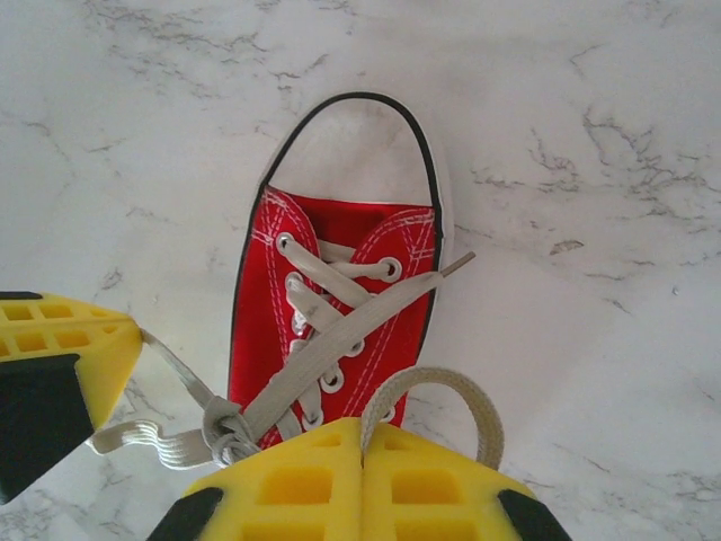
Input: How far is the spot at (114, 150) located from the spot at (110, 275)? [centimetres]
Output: The spot at (110, 275) lies at a distance from the spot at (114, 150) of about 6.7 centimeters.
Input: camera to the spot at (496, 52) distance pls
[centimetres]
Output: The z-distance from the camera to the spot at (496, 52) is 20.8 centimeters.
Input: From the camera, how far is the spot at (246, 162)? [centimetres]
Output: The distance from the camera to the spot at (246, 162) is 22.3 centimeters.
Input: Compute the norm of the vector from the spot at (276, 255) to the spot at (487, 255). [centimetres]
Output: Measured in 3D, the distance from the spot at (276, 255) to the spot at (487, 255) is 9.5 centimeters.
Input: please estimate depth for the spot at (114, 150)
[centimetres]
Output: The z-distance from the camera to the spot at (114, 150) is 23.5 centimeters.
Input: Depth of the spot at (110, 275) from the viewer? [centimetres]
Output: The depth of the spot at (110, 275) is 23.1 centimeters.
